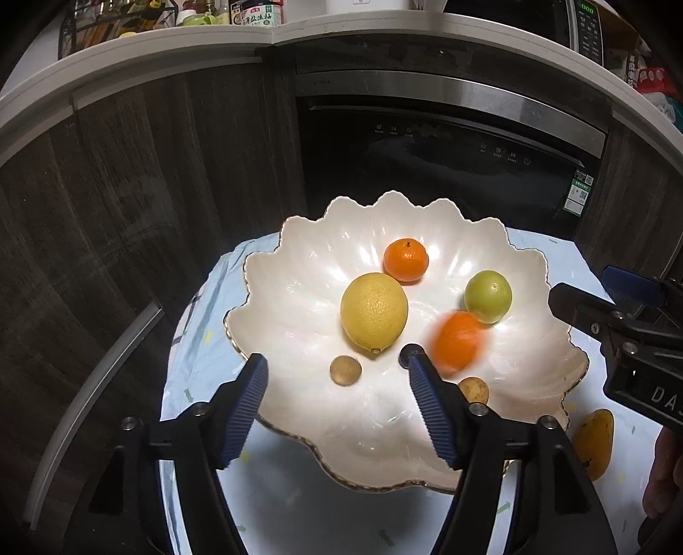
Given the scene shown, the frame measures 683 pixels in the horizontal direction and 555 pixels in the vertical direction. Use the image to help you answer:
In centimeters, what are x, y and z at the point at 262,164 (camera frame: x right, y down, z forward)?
(-15.4, -25.7, 47.6)

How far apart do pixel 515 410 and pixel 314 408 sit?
0.150 m

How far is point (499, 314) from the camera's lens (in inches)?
7.99

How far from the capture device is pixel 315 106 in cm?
41.7

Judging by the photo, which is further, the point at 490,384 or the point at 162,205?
the point at 162,205

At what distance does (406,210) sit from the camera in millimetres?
275

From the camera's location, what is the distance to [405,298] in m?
0.199

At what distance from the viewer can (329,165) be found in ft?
1.647

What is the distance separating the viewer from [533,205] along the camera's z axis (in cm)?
36.1

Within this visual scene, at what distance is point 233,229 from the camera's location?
467 mm

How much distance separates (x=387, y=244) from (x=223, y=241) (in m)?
0.322

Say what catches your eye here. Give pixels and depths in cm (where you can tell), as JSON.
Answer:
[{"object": "white scalloped bowl", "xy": [307, 238], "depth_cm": 24.6}, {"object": "mango", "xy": [594, 444]}, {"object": "green fruit", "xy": [488, 296], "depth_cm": 20.0}, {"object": "dark date", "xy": [407, 353]}, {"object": "lemon", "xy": [373, 312], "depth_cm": 18.3}, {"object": "black built-in appliance", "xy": [448, 170], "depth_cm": 40.6}]

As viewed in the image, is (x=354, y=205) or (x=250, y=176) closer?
(x=354, y=205)

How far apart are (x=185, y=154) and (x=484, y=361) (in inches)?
18.03

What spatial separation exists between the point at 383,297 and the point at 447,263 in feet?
0.416

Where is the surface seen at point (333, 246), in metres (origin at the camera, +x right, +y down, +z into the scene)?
(-0.005, -0.044, 0.260)

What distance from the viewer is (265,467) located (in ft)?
0.492

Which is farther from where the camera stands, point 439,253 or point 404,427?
point 439,253
